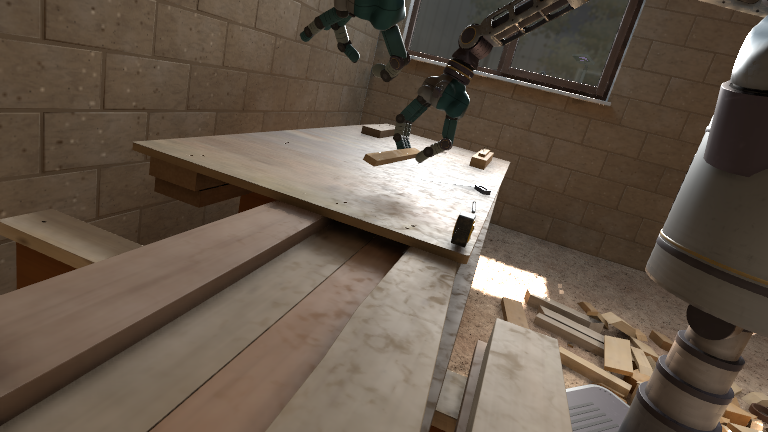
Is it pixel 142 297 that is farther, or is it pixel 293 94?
pixel 293 94

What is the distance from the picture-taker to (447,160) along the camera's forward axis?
6.734ft

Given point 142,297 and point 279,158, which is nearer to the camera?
point 142,297

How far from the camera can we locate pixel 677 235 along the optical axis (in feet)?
2.968

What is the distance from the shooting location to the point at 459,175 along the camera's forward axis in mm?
1751

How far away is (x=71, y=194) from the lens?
170.1 cm

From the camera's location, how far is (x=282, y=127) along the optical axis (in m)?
3.013

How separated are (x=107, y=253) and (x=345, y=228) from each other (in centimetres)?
46.4

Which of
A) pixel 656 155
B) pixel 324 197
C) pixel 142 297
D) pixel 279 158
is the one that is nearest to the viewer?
pixel 142 297

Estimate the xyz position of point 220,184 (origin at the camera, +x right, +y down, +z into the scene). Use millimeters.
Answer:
(-427, -82, 1161)

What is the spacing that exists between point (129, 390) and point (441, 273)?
53.4 centimetres

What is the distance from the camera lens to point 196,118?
86.95 inches

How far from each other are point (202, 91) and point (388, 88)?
7.525ft

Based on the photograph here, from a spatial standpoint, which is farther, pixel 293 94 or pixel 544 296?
pixel 293 94

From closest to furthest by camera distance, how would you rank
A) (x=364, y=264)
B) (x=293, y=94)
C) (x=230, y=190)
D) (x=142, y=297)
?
(x=142, y=297) < (x=364, y=264) < (x=230, y=190) < (x=293, y=94)

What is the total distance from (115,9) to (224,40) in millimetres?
631

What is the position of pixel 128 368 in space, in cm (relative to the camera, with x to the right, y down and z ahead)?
(-26.6, 15.9, 46.2)

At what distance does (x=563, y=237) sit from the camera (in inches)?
157.54

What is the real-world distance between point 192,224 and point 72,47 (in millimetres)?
1103

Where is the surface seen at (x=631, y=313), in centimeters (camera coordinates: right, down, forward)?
(160.5, 63.2, 288.2)

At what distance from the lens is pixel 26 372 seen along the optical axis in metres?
0.393

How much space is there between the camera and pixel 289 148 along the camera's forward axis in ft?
4.812

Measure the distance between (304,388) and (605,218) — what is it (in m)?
3.951
